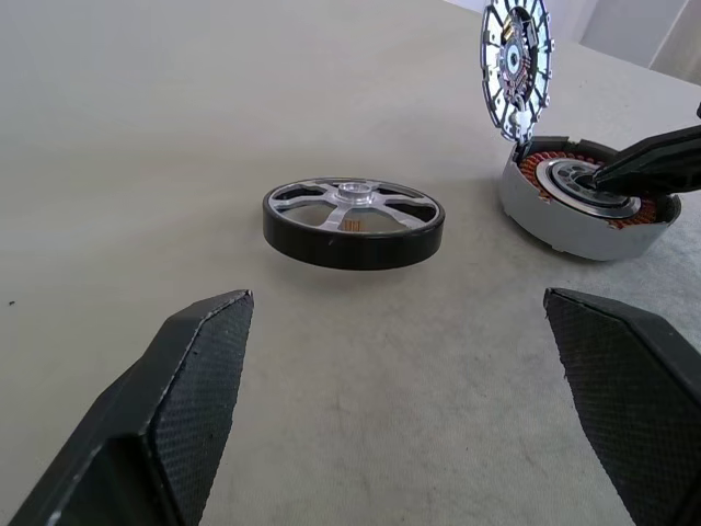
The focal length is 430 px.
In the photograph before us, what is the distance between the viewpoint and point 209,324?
78 millimetres

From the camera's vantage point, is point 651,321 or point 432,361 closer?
point 651,321

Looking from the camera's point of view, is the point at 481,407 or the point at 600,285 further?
the point at 600,285

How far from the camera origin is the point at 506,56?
0.744ft

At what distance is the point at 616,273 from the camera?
0.226 metres

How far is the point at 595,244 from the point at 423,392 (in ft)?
0.435

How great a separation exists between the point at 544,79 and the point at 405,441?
0.226 metres

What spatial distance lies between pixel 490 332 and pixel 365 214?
0.077 meters

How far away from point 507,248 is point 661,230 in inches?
3.10

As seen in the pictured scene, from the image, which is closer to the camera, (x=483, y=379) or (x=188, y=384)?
(x=188, y=384)

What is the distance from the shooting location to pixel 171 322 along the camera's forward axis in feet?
0.252

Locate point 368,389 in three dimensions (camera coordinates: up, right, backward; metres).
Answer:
(-0.045, 0.007, -0.156)

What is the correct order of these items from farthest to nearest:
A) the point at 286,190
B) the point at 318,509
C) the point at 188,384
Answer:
1. the point at 286,190
2. the point at 318,509
3. the point at 188,384

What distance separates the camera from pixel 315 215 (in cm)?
21.7

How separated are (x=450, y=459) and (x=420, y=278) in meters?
0.085

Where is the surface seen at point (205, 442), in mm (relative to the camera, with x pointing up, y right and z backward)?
(-30, -25, -73)

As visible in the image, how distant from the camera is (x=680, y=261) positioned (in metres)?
0.240

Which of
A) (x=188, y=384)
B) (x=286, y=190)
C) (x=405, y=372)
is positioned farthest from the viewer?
(x=286, y=190)

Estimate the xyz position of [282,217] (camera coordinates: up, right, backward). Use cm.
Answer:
(2.0, -2.8, -17.6)

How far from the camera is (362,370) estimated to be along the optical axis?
16.2 centimetres

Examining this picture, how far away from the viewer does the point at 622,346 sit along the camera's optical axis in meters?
0.073

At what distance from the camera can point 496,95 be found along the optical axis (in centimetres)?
22.3

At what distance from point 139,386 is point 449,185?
0.238 metres
